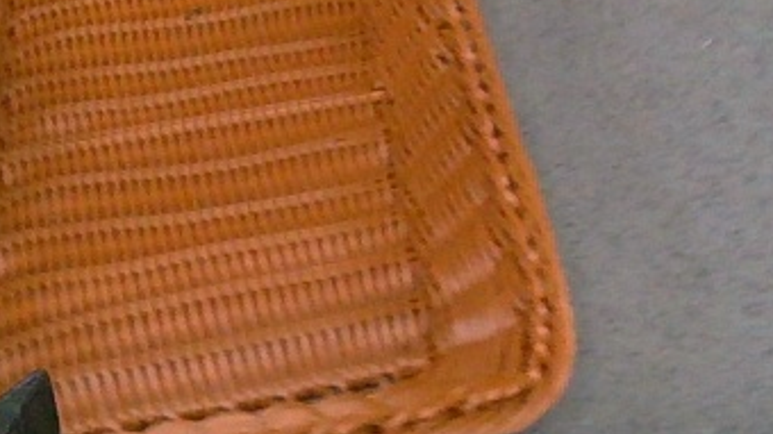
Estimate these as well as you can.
How distant is the basket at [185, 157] from the gripper fingertips, in cm? Tell me briefly. Approximately 30.3 centimetres.
